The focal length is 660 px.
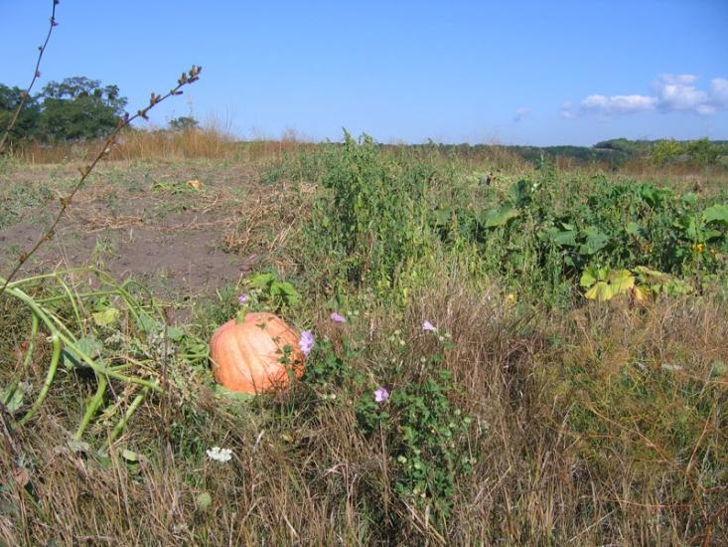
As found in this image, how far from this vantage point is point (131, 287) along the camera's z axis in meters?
4.07

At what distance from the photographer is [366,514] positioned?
218 cm

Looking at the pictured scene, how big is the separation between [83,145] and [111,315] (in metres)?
12.2

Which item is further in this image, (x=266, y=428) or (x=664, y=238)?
(x=664, y=238)

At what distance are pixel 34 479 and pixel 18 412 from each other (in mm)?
466

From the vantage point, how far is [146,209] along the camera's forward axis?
5992 millimetres

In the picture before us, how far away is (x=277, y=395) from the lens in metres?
2.75

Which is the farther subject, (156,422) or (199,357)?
(199,357)

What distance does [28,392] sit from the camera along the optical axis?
2.57 meters

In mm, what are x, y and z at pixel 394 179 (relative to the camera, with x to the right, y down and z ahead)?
(240, -732, 5180)

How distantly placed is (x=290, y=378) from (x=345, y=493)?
576 mm

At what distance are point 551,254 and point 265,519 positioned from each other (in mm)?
2559

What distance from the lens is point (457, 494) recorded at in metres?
2.13

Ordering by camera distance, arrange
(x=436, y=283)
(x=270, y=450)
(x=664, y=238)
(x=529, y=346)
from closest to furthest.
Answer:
(x=270, y=450), (x=529, y=346), (x=436, y=283), (x=664, y=238)

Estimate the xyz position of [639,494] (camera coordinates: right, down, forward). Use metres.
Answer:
(0.90, 0.73, 2.18)

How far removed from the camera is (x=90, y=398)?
2678mm

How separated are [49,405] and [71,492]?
64 cm

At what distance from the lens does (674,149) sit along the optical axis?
2320 cm

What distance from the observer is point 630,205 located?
15.3 ft

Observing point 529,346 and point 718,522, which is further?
point 529,346

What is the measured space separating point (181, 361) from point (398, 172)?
3.29m

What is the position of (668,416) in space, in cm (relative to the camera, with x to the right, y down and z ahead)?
(113, 53, 246)

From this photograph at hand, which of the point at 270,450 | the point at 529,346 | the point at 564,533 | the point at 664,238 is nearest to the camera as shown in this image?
the point at 564,533
